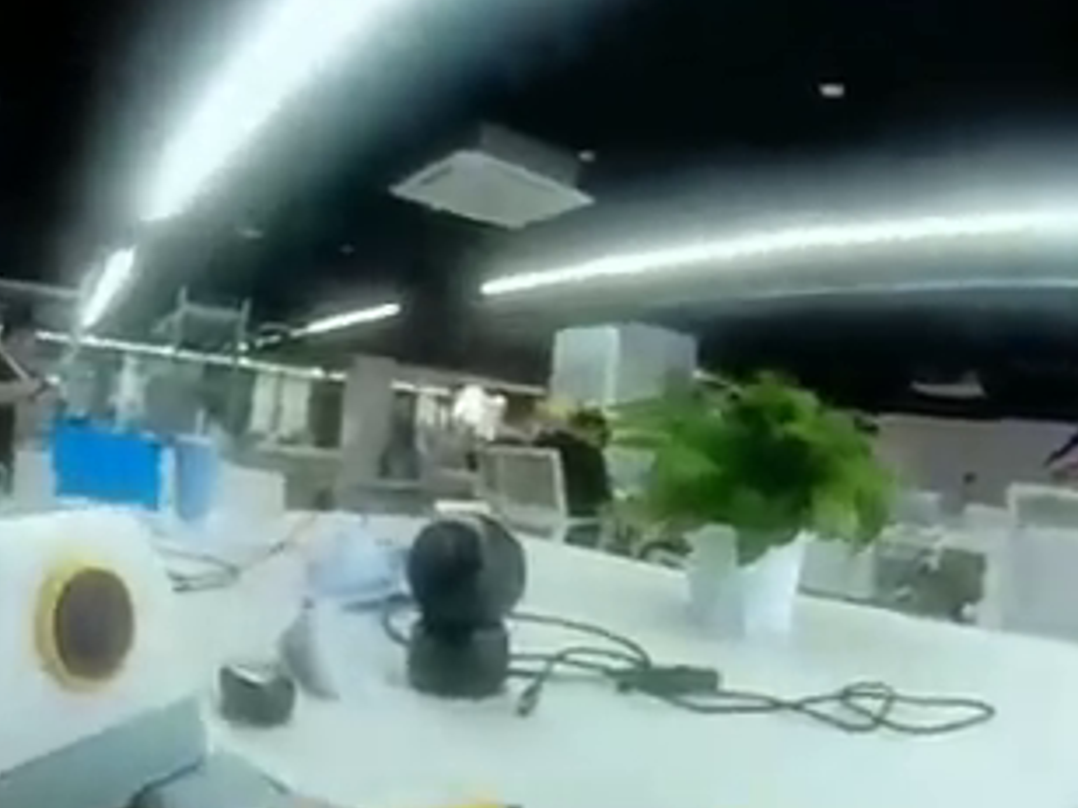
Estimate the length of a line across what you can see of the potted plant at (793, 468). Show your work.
Physical size: about 24.9 cm
Opposite edges: (679, 533), (861, 430)
Apparent size = sqrt((861 - 679)^2 + (533 - 430)^2) = 209 px
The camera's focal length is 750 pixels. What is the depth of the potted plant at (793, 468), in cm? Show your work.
Distance from the camera = focal length * physical size / apparent size = 750 * 24.9 / 209 = 89.4 cm
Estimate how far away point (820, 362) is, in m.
5.492
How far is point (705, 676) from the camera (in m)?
0.630
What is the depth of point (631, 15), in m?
2.543
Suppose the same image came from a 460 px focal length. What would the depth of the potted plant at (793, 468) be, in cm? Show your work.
Distance from the camera = focal length * physical size / apparent size = 460 * 24.9 / 209 = 54.8 cm
